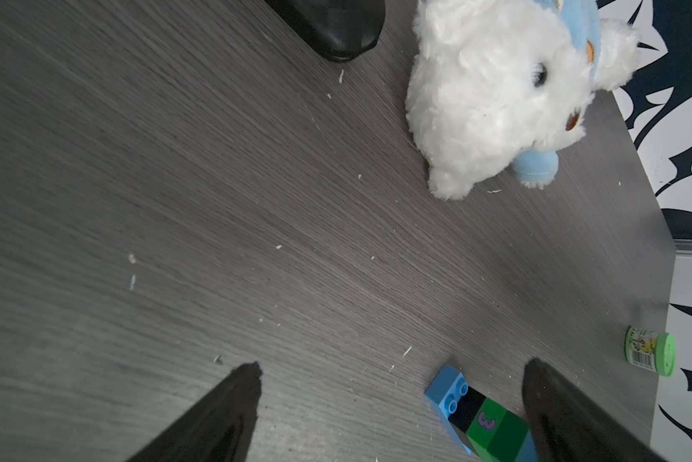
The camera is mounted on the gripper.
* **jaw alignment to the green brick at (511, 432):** right 0.086m; down 0.123m
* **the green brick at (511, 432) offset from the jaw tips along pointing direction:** 0.050m
